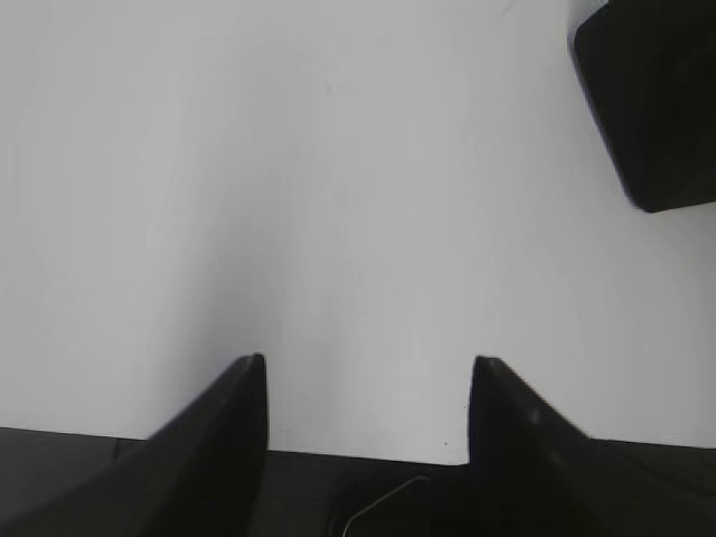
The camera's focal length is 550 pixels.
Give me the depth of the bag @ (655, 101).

35.8 centimetres

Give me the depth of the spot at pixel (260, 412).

11.0 centimetres

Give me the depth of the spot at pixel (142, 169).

38.9 centimetres

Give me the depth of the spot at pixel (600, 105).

41.2 centimetres

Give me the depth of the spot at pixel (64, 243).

37.3 centimetres

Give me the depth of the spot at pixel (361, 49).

42.3 centimetres

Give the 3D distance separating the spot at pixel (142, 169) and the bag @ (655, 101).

34.6 centimetres

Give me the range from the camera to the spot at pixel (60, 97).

39.8 centimetres

